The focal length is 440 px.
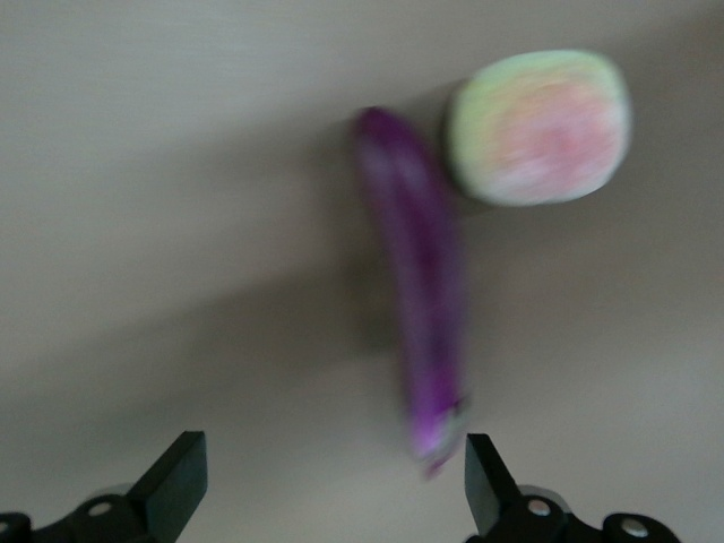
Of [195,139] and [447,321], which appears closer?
[195,139]

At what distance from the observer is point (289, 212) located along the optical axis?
238 millimetres

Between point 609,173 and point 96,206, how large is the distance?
0.26 metres

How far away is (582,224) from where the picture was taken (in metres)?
0.28

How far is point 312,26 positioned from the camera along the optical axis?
0.21 m

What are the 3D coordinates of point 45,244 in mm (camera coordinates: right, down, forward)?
(-162, -16, 220)

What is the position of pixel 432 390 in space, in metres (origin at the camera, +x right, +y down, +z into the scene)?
(0.041, 0.070, 0.267)

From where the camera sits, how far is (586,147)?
0.21m

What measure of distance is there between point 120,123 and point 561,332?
11.55 inches

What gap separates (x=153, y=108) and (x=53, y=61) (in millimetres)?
43

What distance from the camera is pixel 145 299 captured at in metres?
0.24

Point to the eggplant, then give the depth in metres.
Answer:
(413, 307), 0.243 metres

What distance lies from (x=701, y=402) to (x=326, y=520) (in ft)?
1.05

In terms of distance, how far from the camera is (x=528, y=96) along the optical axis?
20.2cm

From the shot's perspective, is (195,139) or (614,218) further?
(614,218)

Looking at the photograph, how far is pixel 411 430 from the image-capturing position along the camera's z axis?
0.31m

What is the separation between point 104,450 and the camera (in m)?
0.27

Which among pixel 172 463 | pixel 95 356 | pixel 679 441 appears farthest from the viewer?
pixel 679 441
